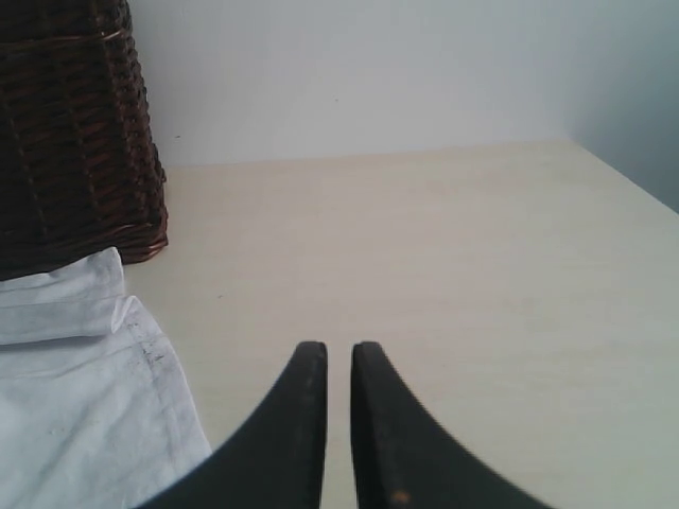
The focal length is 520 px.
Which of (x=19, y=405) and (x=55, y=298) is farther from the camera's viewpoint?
(x=55, y=298)

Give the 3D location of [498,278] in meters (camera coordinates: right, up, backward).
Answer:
(0.147, -0.041, -0.481)

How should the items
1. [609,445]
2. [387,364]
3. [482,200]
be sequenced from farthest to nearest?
1. [482,200]
2. [609,445]
3. [387,364]

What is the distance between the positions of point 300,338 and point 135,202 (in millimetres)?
213

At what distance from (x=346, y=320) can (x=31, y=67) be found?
1.036 ft

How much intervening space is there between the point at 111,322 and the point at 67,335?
33mm

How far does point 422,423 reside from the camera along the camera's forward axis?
0.272ft

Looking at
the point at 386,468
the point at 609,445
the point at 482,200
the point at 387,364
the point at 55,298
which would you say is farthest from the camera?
the point at 482,200

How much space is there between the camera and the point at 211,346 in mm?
409

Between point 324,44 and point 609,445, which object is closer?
point 609,445

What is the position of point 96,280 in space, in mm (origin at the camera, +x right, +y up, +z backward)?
(-223, -43, -485)

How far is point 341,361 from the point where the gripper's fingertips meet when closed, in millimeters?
281

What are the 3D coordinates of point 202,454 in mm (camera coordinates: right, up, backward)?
(-83, -135, -323)

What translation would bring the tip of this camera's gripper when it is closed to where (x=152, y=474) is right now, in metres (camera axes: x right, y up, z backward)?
(-0.109, -0.110, -0.190)

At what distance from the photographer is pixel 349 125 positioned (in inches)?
27.77

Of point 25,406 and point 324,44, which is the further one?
point 324,44

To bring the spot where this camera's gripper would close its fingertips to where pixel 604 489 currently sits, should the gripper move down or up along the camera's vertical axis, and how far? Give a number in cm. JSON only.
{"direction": "down", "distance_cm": 11.5}

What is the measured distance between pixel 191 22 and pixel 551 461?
0.568 m

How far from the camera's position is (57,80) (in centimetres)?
41.8

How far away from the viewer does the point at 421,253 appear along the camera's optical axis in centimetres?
51.8

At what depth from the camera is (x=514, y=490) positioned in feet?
0.214

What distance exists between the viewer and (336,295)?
0.462 m

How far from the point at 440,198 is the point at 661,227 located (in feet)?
0.752

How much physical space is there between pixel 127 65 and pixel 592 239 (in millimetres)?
469

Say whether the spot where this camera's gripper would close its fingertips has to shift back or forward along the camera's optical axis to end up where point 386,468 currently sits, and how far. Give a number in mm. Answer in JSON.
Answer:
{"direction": "back", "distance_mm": 50}

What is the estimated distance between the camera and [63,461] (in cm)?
31.7

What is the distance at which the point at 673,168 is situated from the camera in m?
0.798
